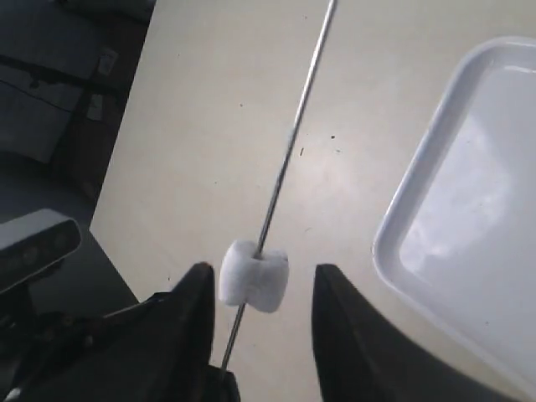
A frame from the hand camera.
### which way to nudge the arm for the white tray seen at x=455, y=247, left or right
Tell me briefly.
Should be right.

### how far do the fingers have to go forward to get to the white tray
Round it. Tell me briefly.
Still 15 cm.

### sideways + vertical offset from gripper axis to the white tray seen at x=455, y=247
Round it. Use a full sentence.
Move the gripper 13 cm to the right and 7 cm down.

